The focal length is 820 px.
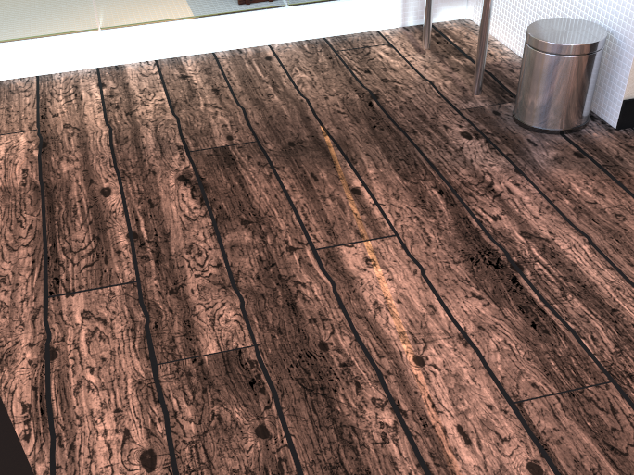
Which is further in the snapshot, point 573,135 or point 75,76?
point 75,76

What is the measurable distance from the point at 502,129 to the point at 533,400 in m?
1.11

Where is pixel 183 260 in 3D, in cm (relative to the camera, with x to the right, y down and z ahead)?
(-32, 6, 196)

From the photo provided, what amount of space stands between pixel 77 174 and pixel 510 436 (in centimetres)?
141

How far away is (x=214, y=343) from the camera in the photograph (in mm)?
1718

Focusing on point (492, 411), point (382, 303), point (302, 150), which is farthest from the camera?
point (302, 150)

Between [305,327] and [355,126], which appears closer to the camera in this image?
[305,327]

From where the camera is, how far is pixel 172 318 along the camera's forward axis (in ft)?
5.85

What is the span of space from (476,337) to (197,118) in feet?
4.12

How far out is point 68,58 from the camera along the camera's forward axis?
289 cm

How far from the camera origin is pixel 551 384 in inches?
63.5

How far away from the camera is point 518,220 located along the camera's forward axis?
6.79 feet

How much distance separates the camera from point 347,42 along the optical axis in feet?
10.1

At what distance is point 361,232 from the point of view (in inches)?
80.4

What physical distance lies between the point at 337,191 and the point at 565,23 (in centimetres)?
84

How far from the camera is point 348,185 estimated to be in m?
2.23

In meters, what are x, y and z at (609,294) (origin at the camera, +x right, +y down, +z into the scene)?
(0.64, 0.13, 1.83)

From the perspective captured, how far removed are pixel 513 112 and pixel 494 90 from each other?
20 centimetres

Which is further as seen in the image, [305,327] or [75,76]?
[75,76]

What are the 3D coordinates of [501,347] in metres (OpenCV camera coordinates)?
(0.38, 0.23, 1.70)

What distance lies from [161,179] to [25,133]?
1.84 ft

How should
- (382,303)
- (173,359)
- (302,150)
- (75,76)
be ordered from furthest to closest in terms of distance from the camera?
(75,76) > (302,150) > (382,303) > (173,359)

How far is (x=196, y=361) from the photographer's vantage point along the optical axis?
1677 mm
